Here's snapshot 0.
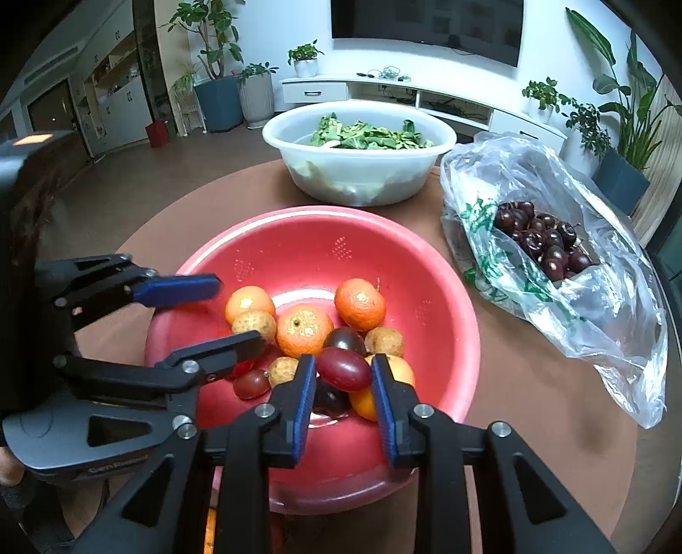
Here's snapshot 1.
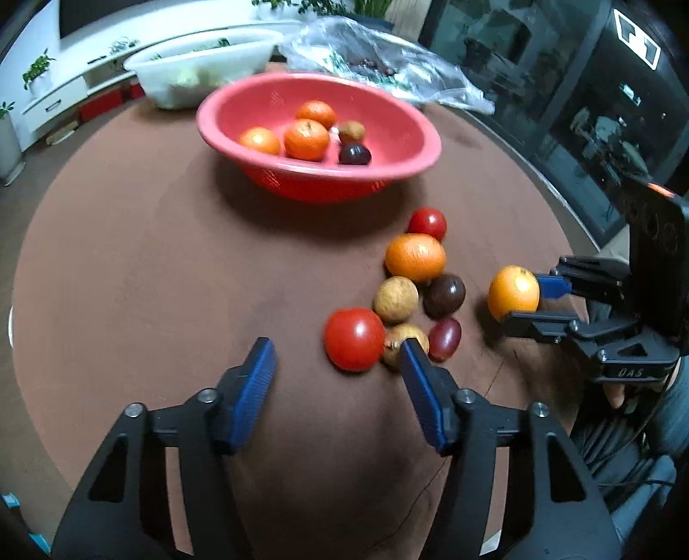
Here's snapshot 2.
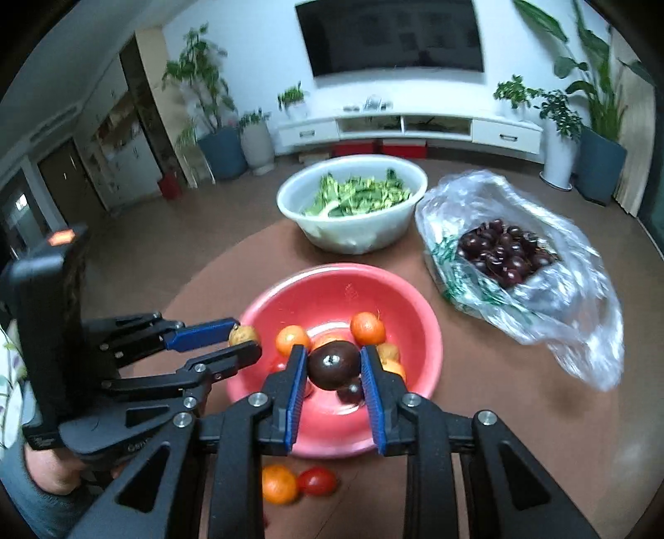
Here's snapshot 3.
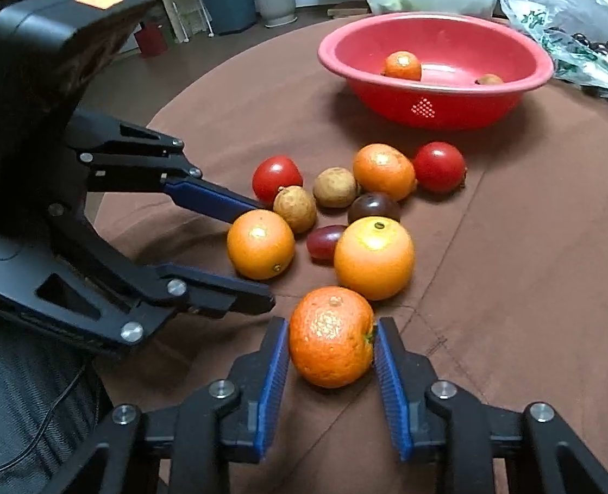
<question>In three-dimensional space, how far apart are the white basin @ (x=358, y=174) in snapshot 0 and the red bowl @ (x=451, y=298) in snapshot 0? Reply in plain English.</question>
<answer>approx 15.5 centimeters</answer>
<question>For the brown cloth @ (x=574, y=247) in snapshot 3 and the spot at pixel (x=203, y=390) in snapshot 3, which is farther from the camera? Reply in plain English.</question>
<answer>It would be the brown cloth @ (x=574, y=247) in snapshot 3.</answer>
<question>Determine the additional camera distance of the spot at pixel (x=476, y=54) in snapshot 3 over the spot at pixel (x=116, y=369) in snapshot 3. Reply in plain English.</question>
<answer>Roughly 8.8 centimeters.</answer>
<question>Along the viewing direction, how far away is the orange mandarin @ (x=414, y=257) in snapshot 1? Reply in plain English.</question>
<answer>Maybe 15.1 centimeters.</answer>
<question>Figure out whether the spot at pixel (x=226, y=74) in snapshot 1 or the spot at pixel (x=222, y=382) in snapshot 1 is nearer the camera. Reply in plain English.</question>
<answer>That would be the spot at pixel (x=222, y=382) in snapshot 1.</answer>
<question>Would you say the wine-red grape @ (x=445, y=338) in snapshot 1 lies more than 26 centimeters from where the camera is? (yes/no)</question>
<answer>no</answer>
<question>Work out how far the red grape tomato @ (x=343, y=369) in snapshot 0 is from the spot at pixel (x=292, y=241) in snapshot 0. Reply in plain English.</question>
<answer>The distance is about 11.9 centimeters.</answer>
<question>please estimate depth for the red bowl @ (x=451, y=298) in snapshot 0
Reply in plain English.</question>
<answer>The red bowl @ (x=451, y=298) in snapshot 0 sits about 14.4 centimeters away.</answer>
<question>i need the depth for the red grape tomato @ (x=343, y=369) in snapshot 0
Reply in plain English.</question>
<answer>Its depth is about 11.2 centimeters.</answer>
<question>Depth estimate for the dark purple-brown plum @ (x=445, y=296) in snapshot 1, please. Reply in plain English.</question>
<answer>About 15.1 centimeters from the camera.</answer>
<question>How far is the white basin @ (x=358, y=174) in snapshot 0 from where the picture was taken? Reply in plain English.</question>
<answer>Close to 23.2 centimeters.</answer>
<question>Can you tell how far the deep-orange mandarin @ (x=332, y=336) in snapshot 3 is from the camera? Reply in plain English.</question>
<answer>11.3 centimeters from the camera.</answer>
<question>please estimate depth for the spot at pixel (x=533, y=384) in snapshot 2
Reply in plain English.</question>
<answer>Maybe 18.8 centimeters.</answer>
